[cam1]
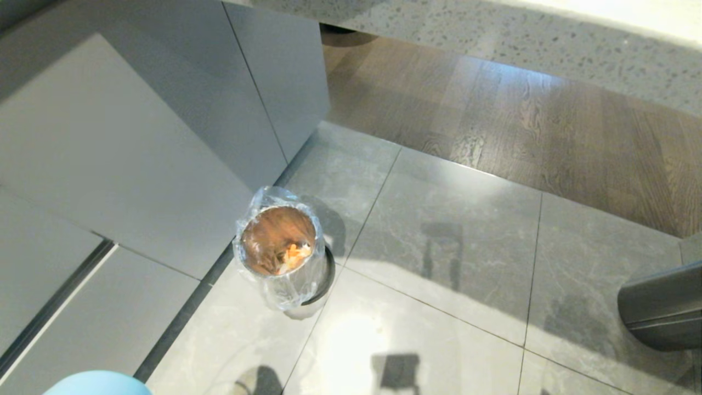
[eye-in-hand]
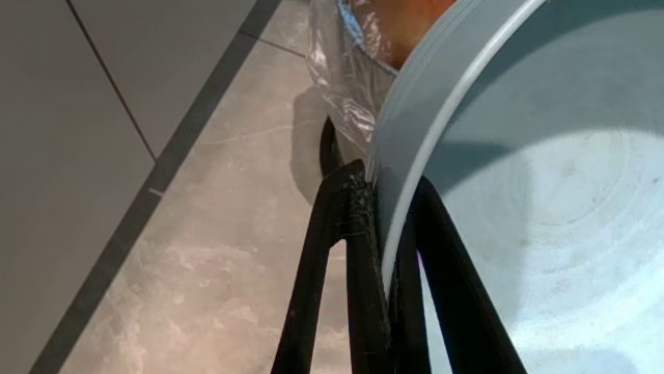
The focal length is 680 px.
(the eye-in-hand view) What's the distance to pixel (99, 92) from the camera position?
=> approximately 543 mm
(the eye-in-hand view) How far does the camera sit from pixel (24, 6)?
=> approximately 423 mm
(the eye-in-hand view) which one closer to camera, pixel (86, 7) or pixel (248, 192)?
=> pixel (86, 7)
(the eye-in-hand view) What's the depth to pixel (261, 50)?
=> approximately 881 mm
